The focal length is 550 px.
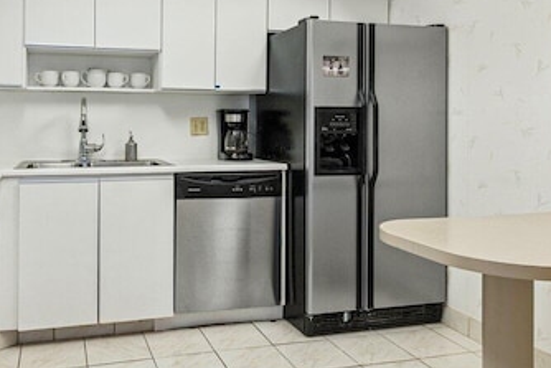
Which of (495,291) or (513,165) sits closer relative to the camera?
(495,291)

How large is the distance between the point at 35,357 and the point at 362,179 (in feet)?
6.51

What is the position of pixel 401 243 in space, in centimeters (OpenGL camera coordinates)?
(40, -19, -191)

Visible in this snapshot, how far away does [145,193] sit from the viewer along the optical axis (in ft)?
9.76

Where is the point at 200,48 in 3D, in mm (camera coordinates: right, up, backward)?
(-465, 836, -3297)

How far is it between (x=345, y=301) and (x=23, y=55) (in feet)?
7.56

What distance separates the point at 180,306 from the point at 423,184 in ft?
5.16

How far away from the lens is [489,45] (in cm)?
308

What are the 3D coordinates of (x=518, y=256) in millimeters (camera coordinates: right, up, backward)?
(702, -205, -1760)

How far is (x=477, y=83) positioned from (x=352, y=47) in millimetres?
709

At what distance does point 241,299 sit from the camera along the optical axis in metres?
3.25

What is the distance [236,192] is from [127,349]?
1026mm

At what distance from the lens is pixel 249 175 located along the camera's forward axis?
320 cm

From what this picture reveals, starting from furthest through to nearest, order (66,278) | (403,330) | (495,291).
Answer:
(403,330) → (66,278) → (495,291)

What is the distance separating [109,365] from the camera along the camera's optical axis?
2678 mm

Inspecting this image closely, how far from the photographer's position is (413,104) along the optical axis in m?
3.32

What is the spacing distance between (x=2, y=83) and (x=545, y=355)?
311cm

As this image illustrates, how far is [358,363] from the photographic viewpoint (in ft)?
9.43

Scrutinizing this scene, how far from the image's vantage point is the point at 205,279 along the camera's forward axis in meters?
3.15

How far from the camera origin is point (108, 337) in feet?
9.90

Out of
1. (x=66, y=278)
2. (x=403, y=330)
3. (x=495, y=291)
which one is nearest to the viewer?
(x=495, y=291)

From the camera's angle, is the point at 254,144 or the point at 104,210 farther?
the point at 254,144
